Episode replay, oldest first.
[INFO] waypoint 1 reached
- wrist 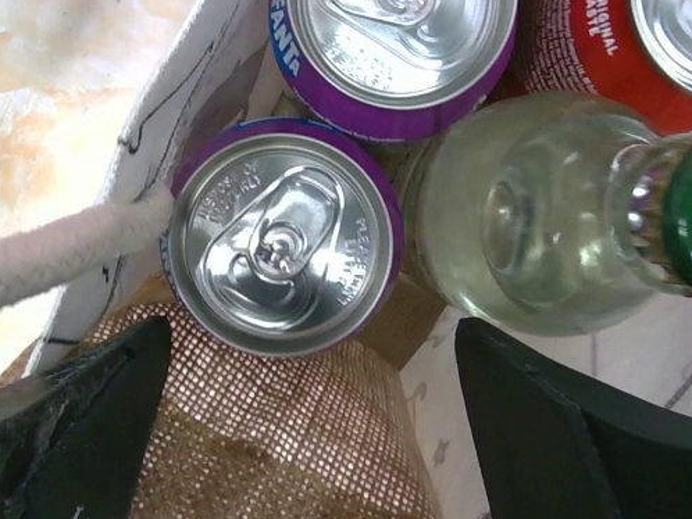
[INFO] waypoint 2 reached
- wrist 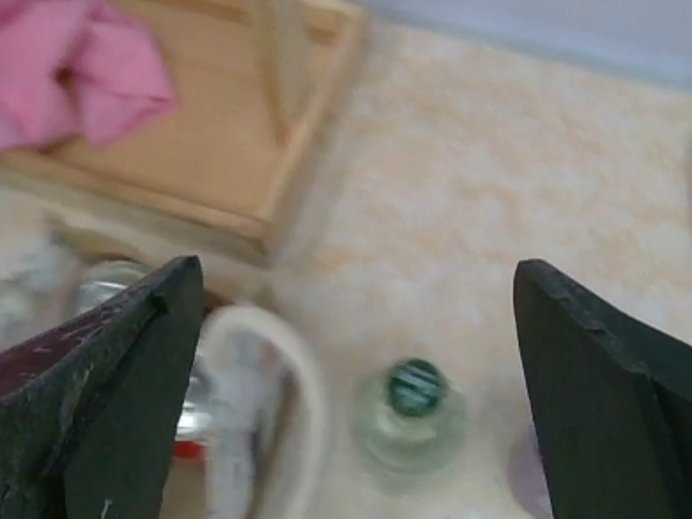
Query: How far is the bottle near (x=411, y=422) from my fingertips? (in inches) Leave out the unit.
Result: 7.9
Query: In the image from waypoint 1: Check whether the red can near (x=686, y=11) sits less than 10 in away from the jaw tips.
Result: yes
